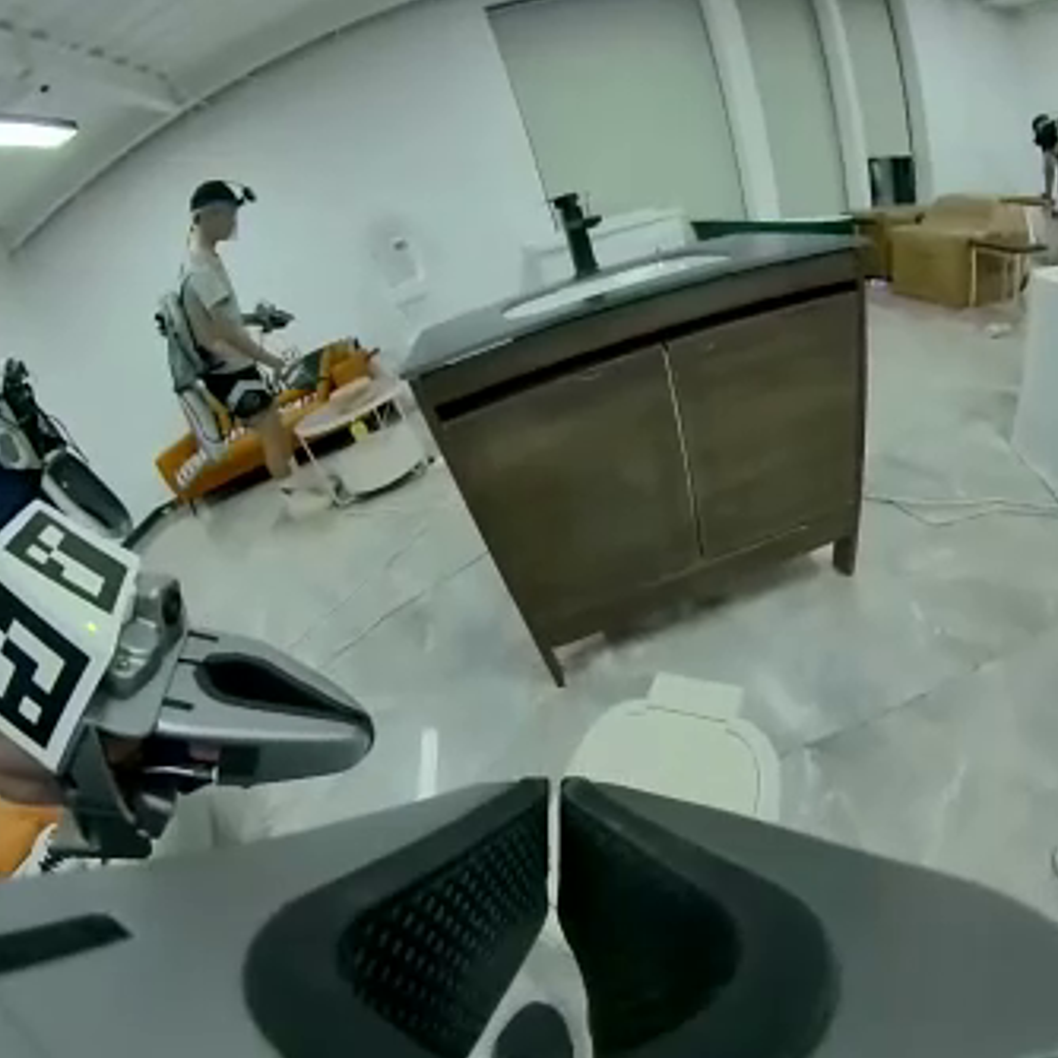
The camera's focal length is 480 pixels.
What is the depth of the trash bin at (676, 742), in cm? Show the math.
Actual size ≈ 19.9 cm
Edges: (596, 719), (776, 757)
Size in pixels = √((776 - 596)² + (757 - 719)²) = 184 px
Depth = focal length × actual size / size in pixels = 480 × 19.9 / 184 = 51.9 cm
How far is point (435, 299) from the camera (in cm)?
300.1
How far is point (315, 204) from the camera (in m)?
2.593
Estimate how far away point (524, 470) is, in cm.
76.8
